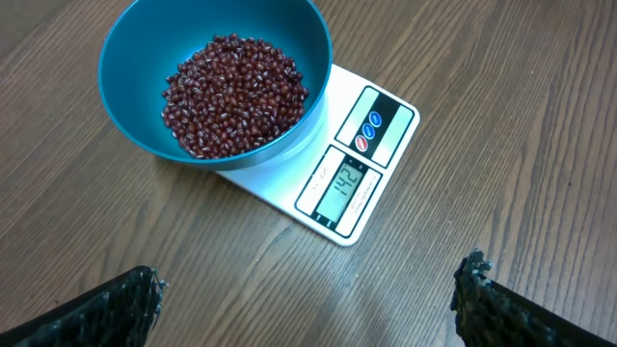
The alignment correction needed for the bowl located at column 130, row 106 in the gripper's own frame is 137 mm to the left and 14 mm up.
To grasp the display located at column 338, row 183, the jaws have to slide right.
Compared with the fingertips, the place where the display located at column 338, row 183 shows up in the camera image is higher.
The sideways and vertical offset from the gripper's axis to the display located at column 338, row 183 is 26 mm to the right and 57 mm down.
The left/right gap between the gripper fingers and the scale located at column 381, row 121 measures 68 mm to the right.
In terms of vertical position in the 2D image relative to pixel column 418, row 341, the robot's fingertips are further up.
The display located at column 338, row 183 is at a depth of 278 mm.
